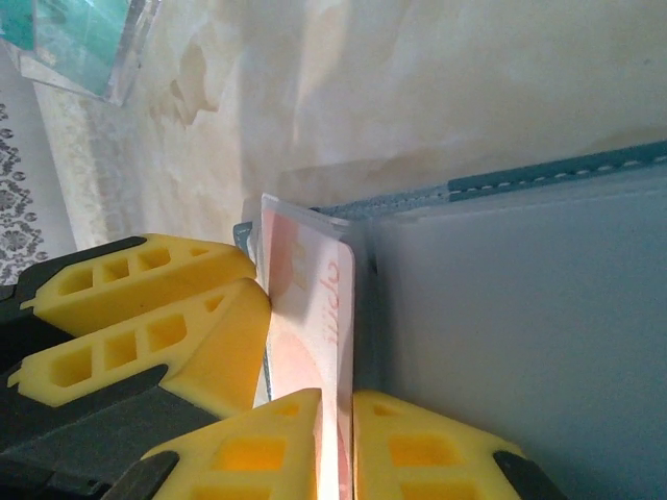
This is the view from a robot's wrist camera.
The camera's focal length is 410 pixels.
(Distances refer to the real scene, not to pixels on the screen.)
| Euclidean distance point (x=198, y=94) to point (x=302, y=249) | 93 mm |
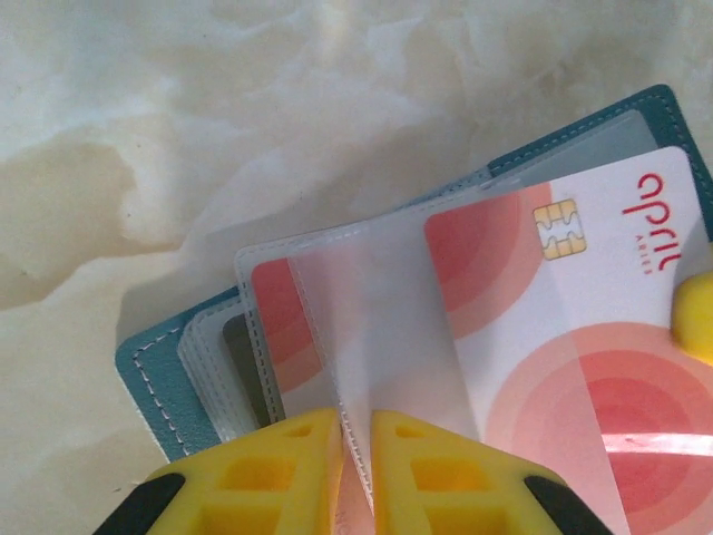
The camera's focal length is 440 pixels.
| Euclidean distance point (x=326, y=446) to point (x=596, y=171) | 75 mm |
